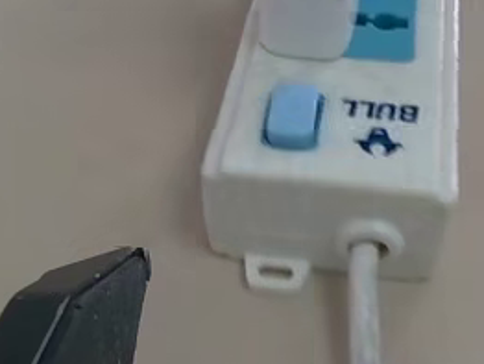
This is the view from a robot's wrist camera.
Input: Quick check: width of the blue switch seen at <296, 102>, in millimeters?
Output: about 12 mm
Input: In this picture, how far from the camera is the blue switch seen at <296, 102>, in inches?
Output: about 6.5 in
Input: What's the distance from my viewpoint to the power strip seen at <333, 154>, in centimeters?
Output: about 16.0 cm
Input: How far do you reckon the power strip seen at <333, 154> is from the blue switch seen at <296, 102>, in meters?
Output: about 0.016 m
